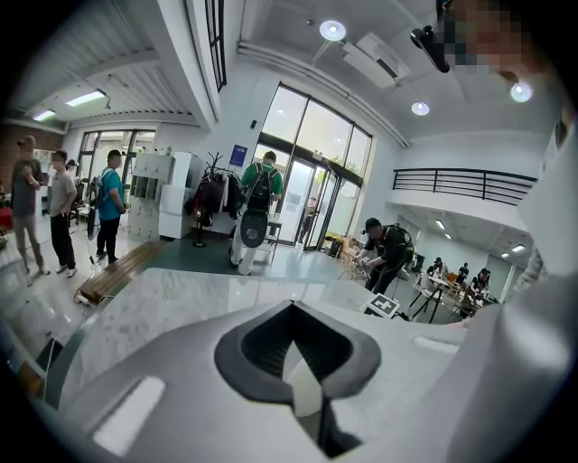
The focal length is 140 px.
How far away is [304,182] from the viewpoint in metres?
3.566

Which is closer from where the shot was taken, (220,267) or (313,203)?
(220,267)

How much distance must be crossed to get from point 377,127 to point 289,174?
11.434 ft

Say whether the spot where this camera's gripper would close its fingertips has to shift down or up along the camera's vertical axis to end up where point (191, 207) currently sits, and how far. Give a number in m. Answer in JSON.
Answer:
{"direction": "up", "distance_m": 0.561}

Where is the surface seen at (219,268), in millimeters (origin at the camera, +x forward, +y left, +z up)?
(1860, 1053, -520)

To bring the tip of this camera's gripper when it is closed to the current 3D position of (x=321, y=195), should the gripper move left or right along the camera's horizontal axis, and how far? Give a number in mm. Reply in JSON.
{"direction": "right", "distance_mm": 873}

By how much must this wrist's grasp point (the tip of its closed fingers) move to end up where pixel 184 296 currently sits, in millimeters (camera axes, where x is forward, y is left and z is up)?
(258, 363, -159)

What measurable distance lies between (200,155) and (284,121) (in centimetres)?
221.5

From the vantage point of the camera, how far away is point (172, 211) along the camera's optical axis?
207.2cm

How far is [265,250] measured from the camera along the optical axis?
9.054 feet

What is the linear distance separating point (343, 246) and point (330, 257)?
0.508m

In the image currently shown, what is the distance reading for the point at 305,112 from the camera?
9.862 ft

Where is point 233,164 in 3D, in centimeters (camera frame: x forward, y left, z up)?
(266.4, 123.2, 150.3)

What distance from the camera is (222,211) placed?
256.5 cm

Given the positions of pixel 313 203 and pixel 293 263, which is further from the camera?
pixel 313 203

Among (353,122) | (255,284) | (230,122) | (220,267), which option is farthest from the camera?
(353,122)

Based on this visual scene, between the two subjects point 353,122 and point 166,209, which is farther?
point 353,122

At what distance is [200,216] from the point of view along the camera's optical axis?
2063mm

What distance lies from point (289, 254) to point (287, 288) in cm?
264.3

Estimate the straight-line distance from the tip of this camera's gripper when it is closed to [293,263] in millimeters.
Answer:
2766

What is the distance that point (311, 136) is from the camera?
323.4 cm

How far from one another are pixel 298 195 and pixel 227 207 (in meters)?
1.869

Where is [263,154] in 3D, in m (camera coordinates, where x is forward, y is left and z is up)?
(3.081, 0.665, 1.961)

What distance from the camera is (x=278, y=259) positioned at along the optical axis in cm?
282.5

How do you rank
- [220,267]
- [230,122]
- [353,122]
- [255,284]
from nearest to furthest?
[255,284] < [220,267] < [230,122] < [353,122]

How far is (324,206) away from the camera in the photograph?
3.905 meters

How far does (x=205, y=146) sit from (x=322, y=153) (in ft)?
9.719
